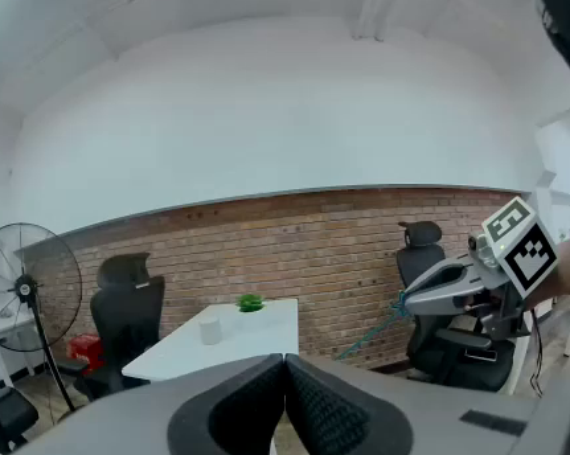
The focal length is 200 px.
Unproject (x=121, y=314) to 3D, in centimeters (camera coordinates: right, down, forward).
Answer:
(-80.3, 40.0, 74.5)

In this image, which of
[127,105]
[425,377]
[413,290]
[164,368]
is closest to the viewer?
[413,290]

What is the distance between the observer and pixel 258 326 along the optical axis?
0.833 m

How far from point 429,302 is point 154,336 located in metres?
1.378

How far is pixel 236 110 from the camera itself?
1226mm

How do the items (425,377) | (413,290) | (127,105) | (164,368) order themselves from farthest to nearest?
(127,105)
(425,377)
(164,368)
(413,290)

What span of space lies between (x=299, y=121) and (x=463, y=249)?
1643 millimetres

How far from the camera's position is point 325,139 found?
1.230m

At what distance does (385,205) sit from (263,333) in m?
1.183

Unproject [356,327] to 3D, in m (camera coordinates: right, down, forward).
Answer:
(0.516, 0.703, 1.269)

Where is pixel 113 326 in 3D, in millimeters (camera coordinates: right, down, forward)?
(-820, 443, 693)

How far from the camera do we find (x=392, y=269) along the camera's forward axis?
1.319 m

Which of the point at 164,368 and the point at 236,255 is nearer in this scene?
the point at 164,368

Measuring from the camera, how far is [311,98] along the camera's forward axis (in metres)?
1.240

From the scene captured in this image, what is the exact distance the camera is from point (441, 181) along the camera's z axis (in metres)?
1.255

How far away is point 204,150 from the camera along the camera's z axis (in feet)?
3.962

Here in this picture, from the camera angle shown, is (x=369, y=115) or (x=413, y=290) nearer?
(x=413, y=290)

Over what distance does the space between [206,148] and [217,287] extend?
3.009 ft

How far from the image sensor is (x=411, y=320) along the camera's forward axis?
4.220 feet

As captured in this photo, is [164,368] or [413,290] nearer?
[413,290]

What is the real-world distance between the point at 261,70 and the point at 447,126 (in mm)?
1464

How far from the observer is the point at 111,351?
25.96 inches

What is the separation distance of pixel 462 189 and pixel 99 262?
10.104 feet
